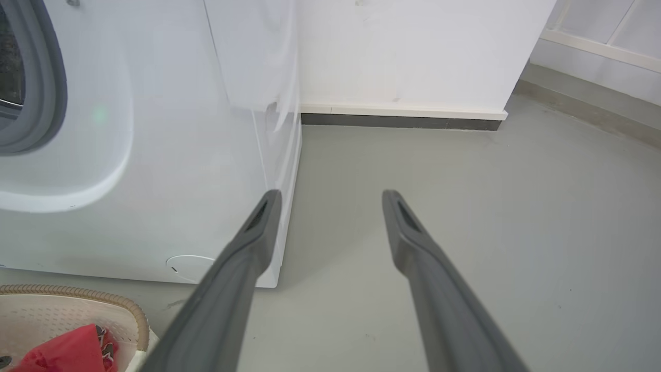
Query: How far does the machine near [178, 180] lie from the point of view of this shot, in mm? Number only.
Result: 268
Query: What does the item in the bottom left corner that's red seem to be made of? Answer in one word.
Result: Fabric
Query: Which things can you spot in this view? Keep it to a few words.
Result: Washer or dryer, basket, red cloth, gripper fingers, floor, wall
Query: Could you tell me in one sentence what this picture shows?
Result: Two grey gripper fingers reach out over a plain grey floor beside a white front-loading laundry machine, with a basket holding something red at the lower left.
